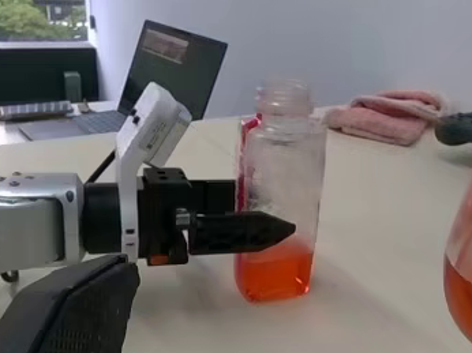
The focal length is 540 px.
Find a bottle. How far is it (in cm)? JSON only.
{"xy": [283, 146], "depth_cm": 35.2}
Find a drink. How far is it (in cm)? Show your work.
Location: (277, 274)
Opposite edges: (236, 281), (312, 262)
Size in the image = √((312 − 236)² + (281 − 262)²) = 78 px
Actual size ≈ 5.9 cm
Depth = focal length × actual size / size in the image = 540 × 5.9 / 78 = 40.8 cm
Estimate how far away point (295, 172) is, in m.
0.364
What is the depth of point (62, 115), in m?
1.119
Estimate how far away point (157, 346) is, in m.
0.344
